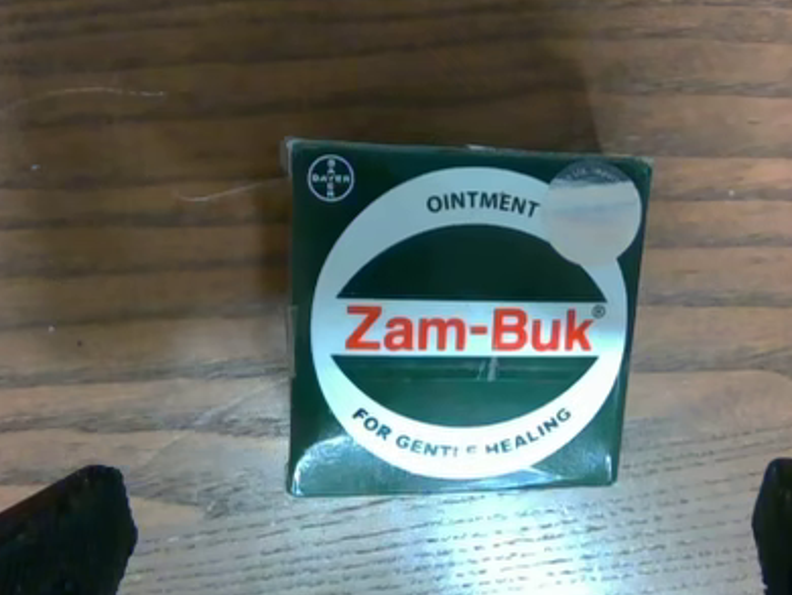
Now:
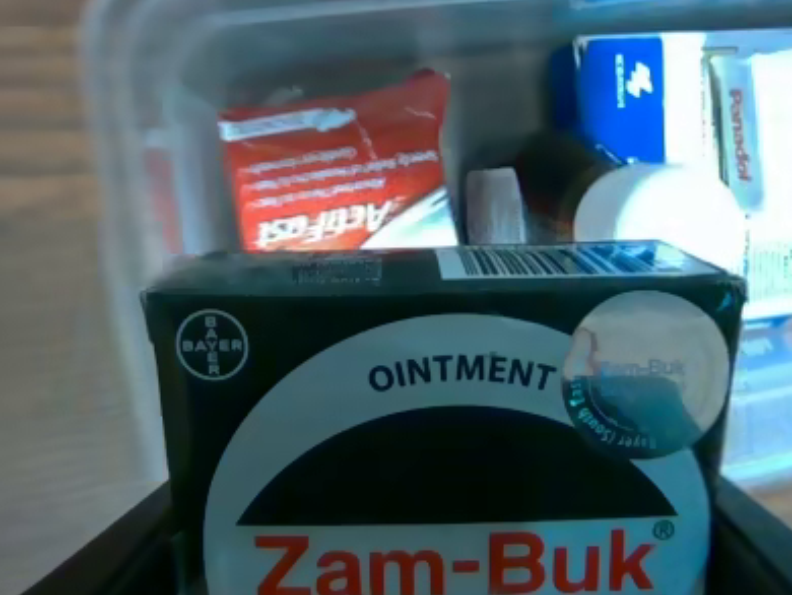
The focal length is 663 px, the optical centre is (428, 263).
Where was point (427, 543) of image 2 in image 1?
moved
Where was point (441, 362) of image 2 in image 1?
moved
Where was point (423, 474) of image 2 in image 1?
moved
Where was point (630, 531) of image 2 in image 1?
moved
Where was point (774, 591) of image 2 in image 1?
on the gripper
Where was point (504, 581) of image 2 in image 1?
moved
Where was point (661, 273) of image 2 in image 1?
moved
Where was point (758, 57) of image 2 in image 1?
out of view
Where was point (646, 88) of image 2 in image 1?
out of view
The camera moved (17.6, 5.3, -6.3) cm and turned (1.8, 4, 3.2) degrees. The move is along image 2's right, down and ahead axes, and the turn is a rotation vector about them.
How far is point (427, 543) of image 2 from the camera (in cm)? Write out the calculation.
Same point in image 1: it moved, so can't triangulate
Estimated depth ≈ 7.0 cm
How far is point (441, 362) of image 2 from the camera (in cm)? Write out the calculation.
Same point in image 1: it moved, so can't triangulate
Estimated depth ≈ 6.5 cm
